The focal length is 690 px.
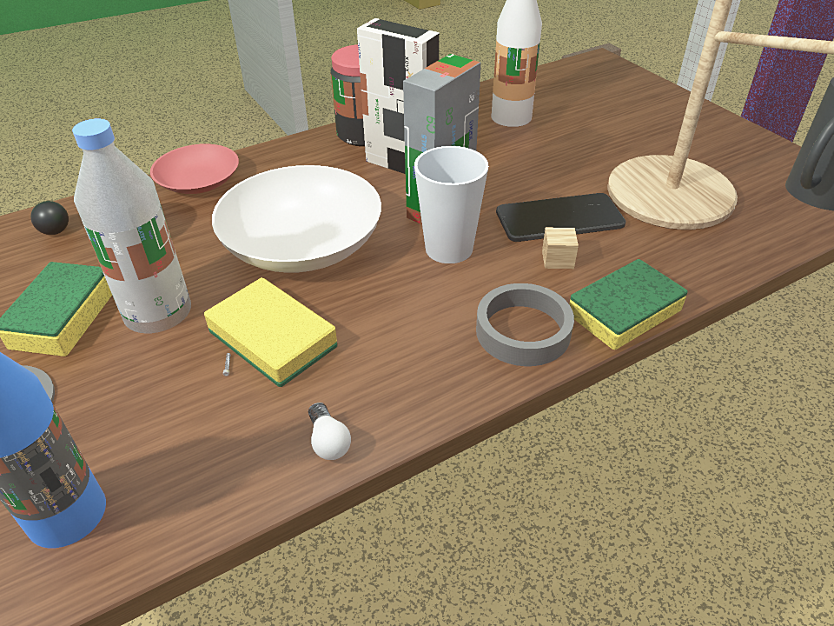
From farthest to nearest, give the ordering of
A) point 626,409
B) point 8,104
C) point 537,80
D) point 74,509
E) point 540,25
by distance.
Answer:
1. point 8,104
2. point 626,409
3. point 537,80
4. point 540,25
5. point 74,509

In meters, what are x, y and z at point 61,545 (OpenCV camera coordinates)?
(-0.272, 0.178, 0.529)

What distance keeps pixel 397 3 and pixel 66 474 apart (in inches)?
140.64

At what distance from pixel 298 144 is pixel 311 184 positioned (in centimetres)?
15.5

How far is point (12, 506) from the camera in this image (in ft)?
1.61

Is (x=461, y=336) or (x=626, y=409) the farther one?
(x=626, y=409)

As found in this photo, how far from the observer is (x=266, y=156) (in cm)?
95.5

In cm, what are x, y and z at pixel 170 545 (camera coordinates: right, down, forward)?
(-18.9, 17.8, 53.1)

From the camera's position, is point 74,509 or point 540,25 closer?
point 74,509

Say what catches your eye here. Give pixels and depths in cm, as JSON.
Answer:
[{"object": "ball", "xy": [49, 217], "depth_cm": 80.1}, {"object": "sponge", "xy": [55, 309], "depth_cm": 68.0}]

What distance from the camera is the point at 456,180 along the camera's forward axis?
2.532 ft

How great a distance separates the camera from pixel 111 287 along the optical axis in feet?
2.20

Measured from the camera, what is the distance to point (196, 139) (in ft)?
8.50

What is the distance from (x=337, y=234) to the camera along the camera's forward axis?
0.81 meters

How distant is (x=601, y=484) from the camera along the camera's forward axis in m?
1.48

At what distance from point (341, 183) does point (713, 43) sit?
0.44 m

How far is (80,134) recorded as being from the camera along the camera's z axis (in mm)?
576

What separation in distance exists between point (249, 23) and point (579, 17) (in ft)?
5.73
